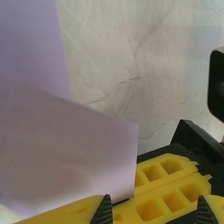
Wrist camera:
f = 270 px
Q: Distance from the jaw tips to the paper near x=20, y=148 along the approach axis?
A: 1.7 centimetres
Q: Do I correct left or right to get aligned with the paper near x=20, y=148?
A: Left
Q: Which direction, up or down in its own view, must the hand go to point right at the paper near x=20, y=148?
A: Up
